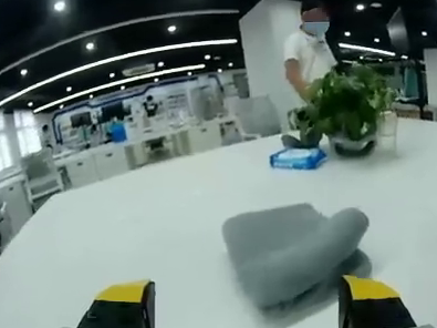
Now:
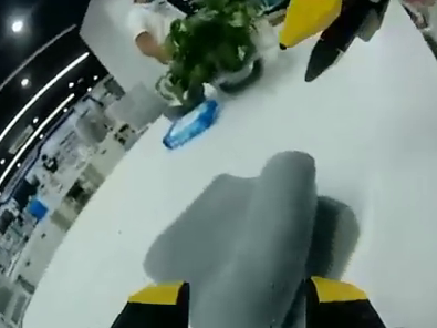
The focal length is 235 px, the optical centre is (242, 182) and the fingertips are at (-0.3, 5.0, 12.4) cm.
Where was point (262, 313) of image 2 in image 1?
[290, 284]
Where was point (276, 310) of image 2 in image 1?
[298, 287]
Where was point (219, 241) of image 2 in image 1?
[285, 238]
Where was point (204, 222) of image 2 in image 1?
[281, 222]
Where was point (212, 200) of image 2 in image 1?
[291, 214]
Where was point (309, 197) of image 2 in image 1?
[353, 242]
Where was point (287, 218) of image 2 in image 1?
[332, 247]
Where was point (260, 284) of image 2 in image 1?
[296, 271]
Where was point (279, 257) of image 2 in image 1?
[318, 260]
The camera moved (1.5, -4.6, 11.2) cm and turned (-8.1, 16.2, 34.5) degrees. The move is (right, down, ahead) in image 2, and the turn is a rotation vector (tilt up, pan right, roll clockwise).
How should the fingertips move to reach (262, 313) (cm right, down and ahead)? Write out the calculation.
Same point in image 1: (290, 284)
Lens distortion: too large to triangulate
Depth ~ 15.0 cm
Right of the camera ~ 1.5 cm
Down from the camera ~ 9.3 cm
Offset = (right, down, depth) - fingertips = (1.5, 9.3, 15.0) - (-0.3, 5.0, 12.4) = (1.8, 4.3, 2.6) cm
Between the fingers? no
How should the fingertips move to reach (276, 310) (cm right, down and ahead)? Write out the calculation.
Same point in image 1: (298, 287)
Lens distortion: too large to triangulate
Depth ~ 15.2 cm
Right of the camera ~ 2.5 cm
Down from the camera ~ 9.3 cm
Offset = (right, down, depth) - fingertips = (2.5, 9.3, 15.2) - (-0.3, 5.0, 12.4) = (2.8, 4.3, 2.8) cm
Between the fingers? no
